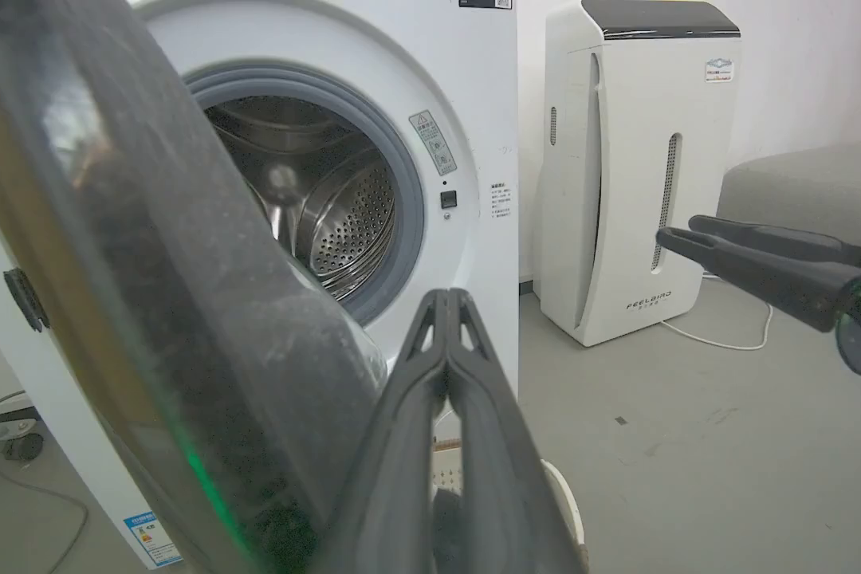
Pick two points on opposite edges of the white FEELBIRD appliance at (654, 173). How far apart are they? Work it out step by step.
Actual size ≈ 41.3 cm
Edges: (541, 168), (722, 177)
Apparent size = √((722 − 541)² + (177 − 168)²) = 181 px
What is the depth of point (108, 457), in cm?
45.0
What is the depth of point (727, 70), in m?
0.777
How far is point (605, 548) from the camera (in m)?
0.550
